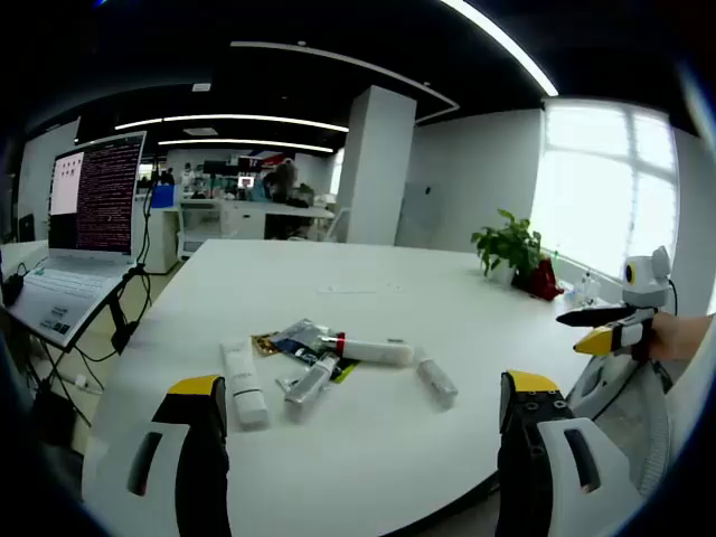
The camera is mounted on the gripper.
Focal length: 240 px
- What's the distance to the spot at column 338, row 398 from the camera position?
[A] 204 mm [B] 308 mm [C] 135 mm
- [B]
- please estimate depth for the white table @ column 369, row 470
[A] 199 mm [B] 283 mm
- [A]
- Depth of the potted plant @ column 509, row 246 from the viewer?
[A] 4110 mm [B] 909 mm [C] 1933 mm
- [B]
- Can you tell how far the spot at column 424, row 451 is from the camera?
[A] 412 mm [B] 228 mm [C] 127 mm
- [B]
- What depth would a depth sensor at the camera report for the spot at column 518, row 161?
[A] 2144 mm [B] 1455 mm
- [A]
